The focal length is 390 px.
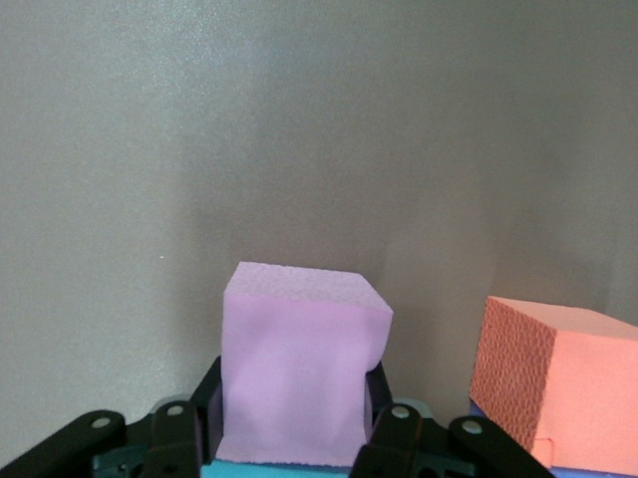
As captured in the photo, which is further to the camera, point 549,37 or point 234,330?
point 549,37

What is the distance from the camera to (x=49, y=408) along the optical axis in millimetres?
179

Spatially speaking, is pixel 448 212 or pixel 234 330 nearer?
pixel 234 330

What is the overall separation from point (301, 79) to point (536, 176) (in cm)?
13.4

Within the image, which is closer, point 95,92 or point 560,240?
point 95,92

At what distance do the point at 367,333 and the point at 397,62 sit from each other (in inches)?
5.19

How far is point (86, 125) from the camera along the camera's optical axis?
167mm

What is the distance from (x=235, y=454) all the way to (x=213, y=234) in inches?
3.70

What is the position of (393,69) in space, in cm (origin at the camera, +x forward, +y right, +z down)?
(18.6, 3.4, -8.4)

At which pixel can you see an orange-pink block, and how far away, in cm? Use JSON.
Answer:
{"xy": [558, 383], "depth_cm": 15.8}

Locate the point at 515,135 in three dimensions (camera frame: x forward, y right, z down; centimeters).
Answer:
(20.1, 10.1, -5.6)

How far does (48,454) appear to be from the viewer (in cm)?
9.3

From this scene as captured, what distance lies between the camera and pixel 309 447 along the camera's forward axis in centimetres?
13.6

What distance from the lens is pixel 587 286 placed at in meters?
0.22

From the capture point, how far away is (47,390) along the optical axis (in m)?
0.18

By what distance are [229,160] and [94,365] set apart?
11.6cm

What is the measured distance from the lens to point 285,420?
0.13m

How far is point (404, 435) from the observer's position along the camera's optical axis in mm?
103
